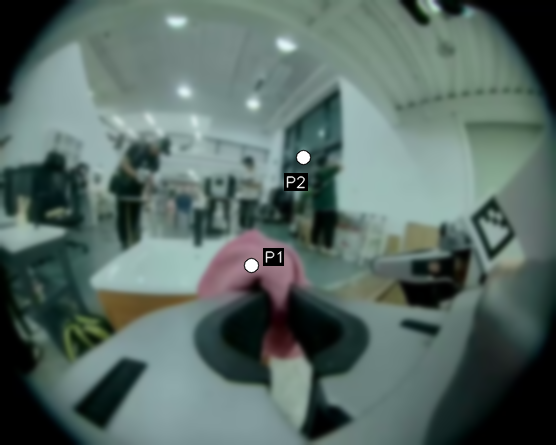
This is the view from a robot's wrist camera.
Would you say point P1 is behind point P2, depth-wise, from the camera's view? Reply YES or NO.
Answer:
NO
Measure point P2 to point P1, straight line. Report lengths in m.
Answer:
~4.90 meters
